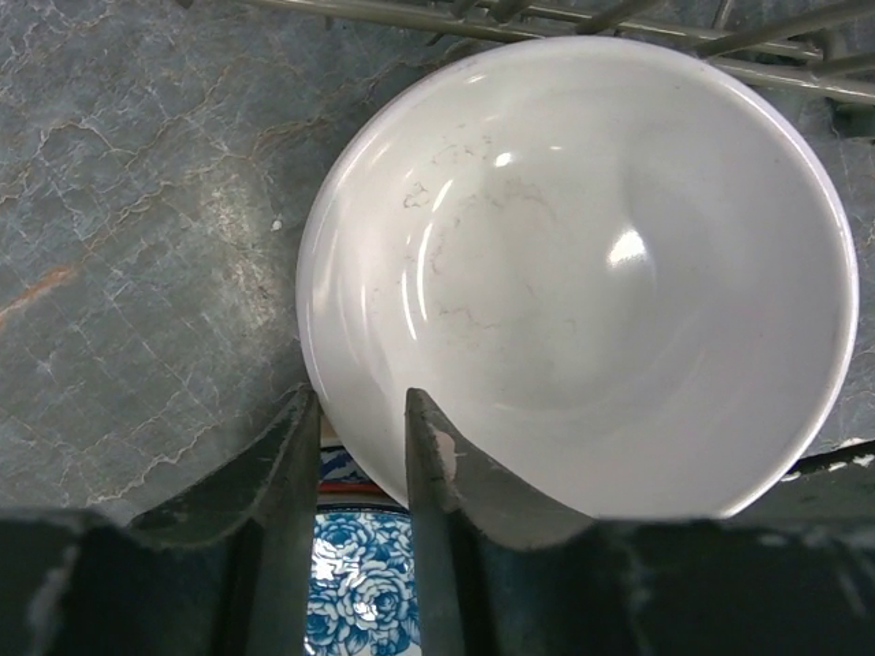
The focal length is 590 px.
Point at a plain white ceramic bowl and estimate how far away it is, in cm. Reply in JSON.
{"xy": [579, 252], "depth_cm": 15.5}
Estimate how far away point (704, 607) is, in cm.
3.0
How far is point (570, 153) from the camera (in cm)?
14.0
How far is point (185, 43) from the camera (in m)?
0.202
